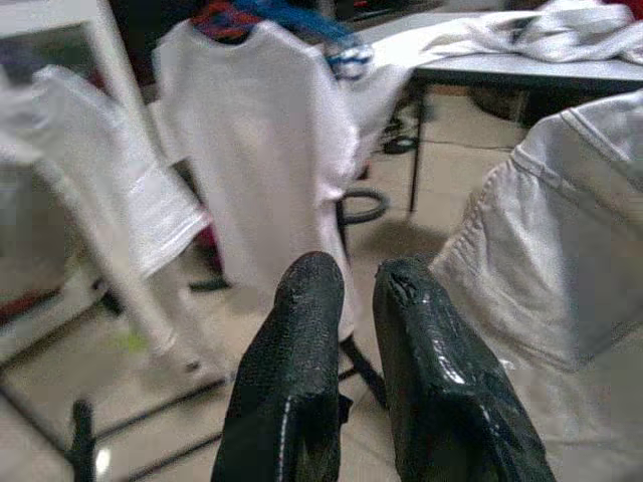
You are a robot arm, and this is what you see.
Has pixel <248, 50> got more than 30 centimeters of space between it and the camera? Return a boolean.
True
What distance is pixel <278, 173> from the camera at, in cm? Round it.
66 centimeters
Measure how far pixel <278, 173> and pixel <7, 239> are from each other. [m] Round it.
0.37 meters
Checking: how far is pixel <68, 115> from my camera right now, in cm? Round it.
47 centimeters
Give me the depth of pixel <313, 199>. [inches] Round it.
26 inches
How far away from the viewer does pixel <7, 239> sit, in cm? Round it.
48 centimeters
